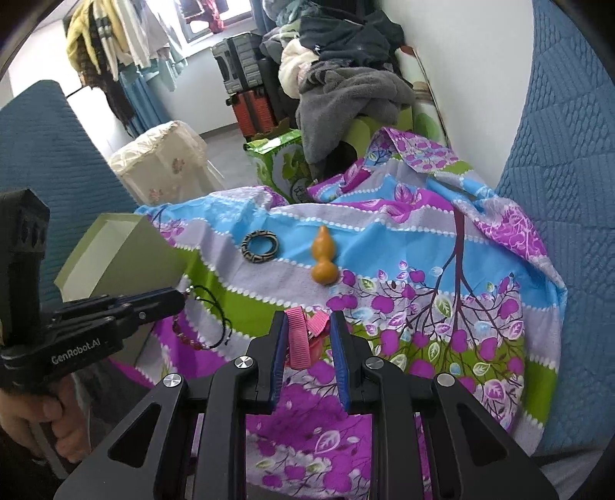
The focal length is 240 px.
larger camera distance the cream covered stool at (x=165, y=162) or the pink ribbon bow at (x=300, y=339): The cream covered stool
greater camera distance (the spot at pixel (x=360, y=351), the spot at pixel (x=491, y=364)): The spot at pixel (x=491, y=364)
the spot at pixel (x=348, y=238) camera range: 0.297 metres
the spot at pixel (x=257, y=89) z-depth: 1.195 metres
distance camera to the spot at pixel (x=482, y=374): 0.160 metres
